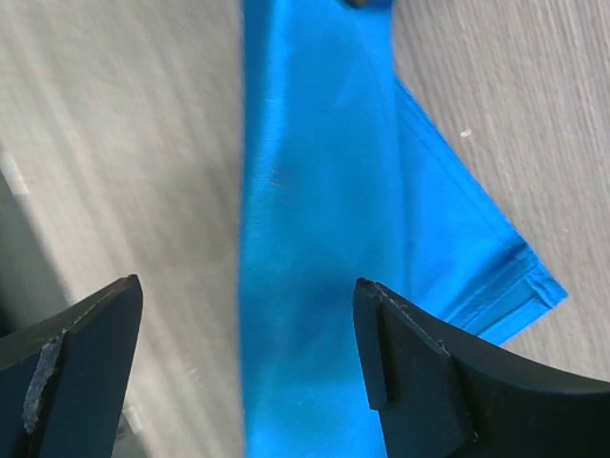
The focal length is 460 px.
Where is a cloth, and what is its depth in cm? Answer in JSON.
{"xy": [358, 191], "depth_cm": 17.4}
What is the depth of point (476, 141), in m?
0.18
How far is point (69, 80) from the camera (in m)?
0.18
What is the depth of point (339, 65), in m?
0.16
